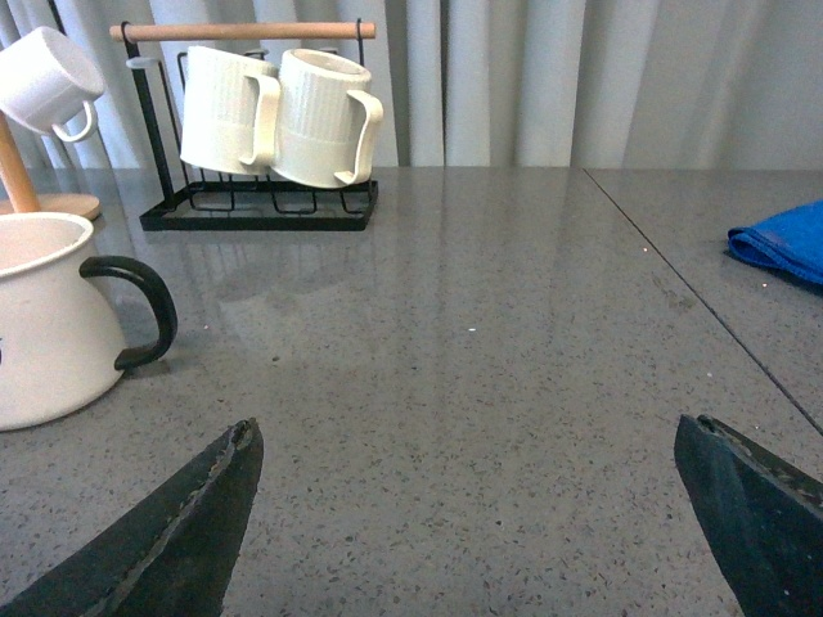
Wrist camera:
### How far do I shift left or right to line up with the cup at column 52, row 328?
Left: 18.0 cm

### Looking at this frame, how far are the fingertips from the blue cloth at column 778, row 237?
42.4 cm

### The cup at column 52, row 328: how far in front of the fingers, along the direction the hand points?
12.9 cm

